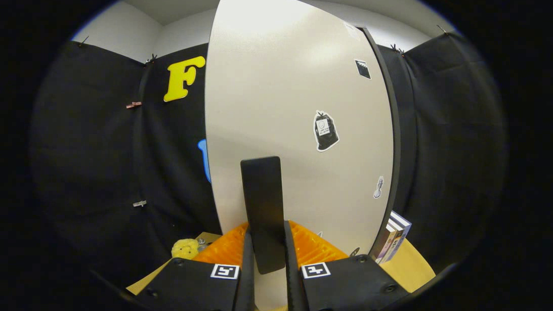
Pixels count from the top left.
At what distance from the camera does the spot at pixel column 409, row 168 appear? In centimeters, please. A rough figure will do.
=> approximately 76cm
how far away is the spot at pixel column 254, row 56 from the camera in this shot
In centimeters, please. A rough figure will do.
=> approximately 14cm
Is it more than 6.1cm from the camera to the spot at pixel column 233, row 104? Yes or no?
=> yes
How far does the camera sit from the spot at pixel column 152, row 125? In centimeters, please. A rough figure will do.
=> approximately 68cm
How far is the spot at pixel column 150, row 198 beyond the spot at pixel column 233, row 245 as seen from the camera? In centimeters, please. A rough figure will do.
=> approximately 58cm
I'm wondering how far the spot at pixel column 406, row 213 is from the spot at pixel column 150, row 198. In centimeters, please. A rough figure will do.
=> approximately 156cm
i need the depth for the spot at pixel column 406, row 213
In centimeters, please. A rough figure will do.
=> approximately 78cm
